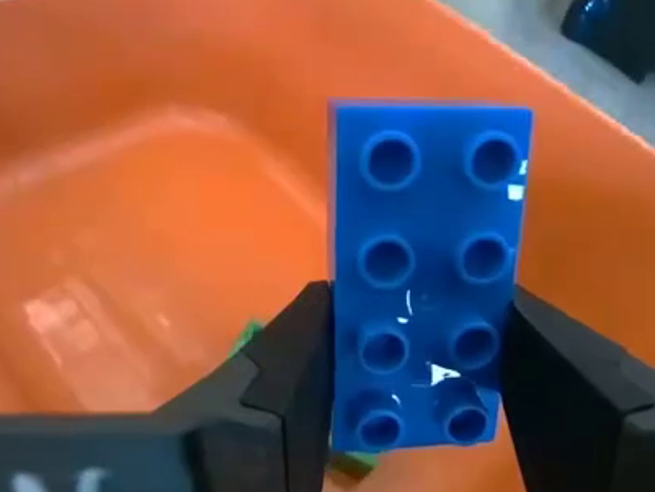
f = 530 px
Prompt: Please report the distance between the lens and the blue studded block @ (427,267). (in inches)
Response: About 3.5 inches

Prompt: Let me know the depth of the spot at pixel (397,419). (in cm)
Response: About 9.6 centimetres

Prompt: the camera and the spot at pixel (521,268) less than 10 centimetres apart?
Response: No

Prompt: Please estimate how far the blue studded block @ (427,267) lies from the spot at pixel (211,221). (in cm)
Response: About 18.1 centimetres

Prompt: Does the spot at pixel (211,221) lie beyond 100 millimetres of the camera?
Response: Yes

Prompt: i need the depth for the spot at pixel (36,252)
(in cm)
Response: About 22.5 centimetres

